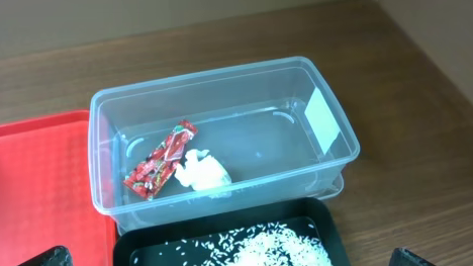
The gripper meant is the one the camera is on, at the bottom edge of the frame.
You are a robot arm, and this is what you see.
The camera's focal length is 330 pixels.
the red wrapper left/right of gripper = left
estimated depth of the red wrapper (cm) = 45.7
